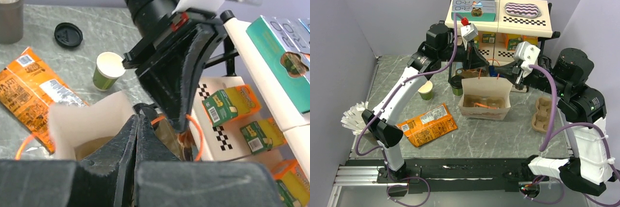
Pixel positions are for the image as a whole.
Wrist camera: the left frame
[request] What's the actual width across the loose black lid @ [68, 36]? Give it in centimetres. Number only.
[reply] 9.2
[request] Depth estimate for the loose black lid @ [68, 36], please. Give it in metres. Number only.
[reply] 0.783
